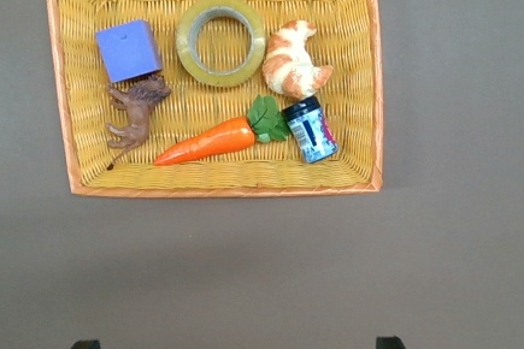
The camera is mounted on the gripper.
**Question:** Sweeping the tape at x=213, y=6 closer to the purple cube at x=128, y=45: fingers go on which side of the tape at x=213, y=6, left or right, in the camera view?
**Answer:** right

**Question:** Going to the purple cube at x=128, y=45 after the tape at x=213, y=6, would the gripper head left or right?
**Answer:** left

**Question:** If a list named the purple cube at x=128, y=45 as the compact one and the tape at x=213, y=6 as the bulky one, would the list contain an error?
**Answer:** no

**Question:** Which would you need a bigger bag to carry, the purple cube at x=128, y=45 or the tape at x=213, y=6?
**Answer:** the tape

